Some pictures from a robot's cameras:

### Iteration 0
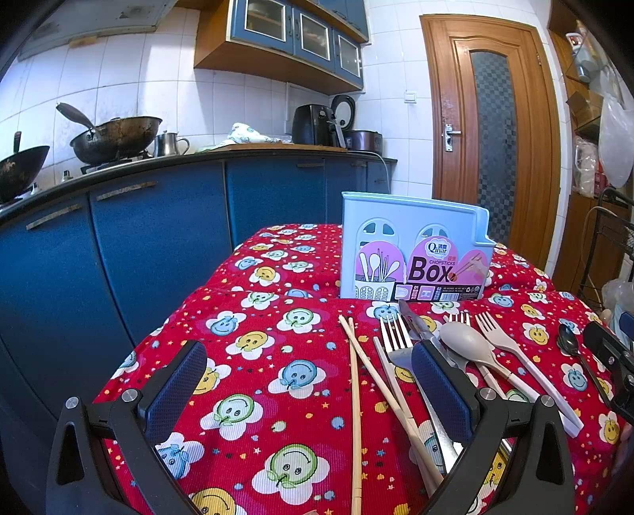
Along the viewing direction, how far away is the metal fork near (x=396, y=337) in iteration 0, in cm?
20.1

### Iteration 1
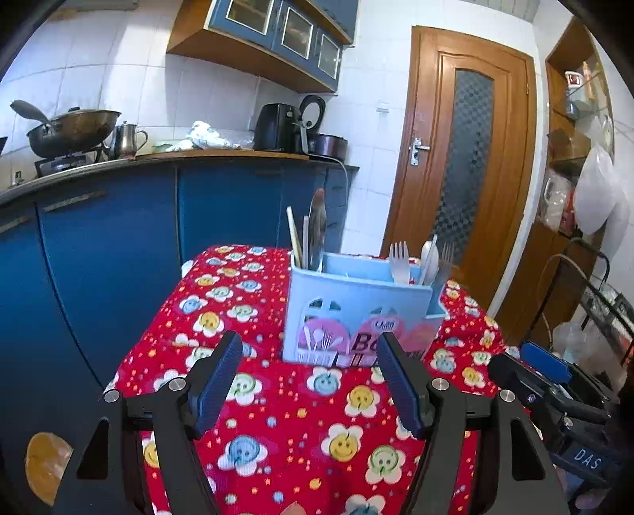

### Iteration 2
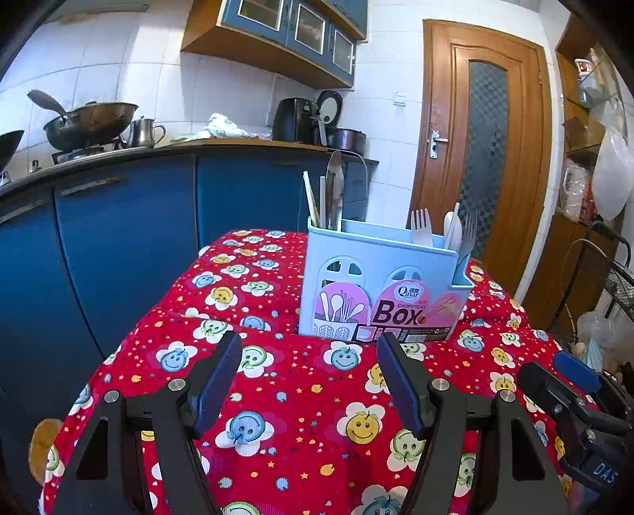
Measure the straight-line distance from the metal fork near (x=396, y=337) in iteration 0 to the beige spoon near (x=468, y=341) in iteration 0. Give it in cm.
6.4
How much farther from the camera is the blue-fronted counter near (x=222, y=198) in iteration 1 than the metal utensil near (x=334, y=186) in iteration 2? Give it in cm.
46.5
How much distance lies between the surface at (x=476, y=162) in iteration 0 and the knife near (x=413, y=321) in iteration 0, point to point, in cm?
142.8
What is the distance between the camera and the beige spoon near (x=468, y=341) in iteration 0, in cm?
16.4
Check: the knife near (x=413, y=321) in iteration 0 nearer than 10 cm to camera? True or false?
false
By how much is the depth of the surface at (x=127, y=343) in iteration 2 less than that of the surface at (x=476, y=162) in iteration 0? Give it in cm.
91.5
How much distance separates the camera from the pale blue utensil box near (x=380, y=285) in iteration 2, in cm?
21.7
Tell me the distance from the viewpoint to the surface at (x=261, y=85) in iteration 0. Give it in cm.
109.2
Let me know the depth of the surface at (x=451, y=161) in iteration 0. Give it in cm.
120.0
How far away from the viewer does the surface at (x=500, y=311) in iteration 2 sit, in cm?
30.6
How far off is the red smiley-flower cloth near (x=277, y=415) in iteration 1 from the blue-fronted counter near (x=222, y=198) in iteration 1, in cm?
66.1
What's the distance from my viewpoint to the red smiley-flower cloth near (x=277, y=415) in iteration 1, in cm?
19.6
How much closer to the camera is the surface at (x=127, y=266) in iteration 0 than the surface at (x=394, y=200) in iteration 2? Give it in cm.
101.9
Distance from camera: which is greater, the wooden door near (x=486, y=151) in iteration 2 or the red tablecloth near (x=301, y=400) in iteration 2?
wooden door
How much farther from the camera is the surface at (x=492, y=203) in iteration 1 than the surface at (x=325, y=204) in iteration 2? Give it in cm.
90.6
